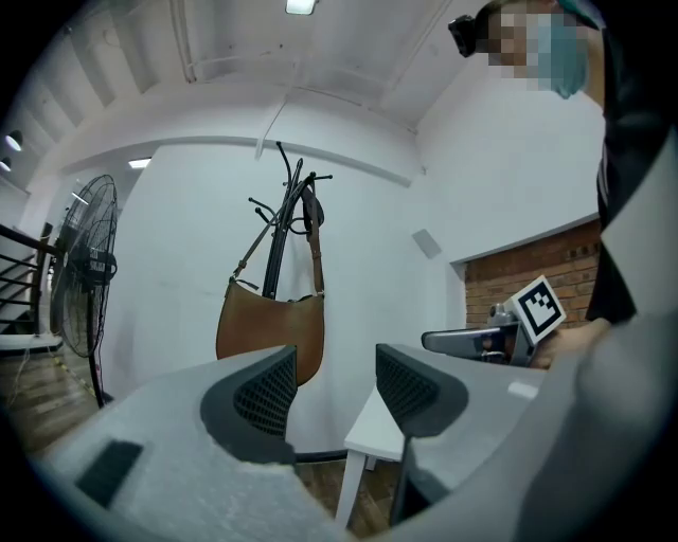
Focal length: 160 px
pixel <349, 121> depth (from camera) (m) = 1.202
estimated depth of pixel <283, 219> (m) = 0.599
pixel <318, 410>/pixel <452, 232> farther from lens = pixel <452, 232>
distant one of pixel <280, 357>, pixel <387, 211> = pixel <387, 211>
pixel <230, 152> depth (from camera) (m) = 0.890
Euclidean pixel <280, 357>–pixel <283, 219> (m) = 0.608
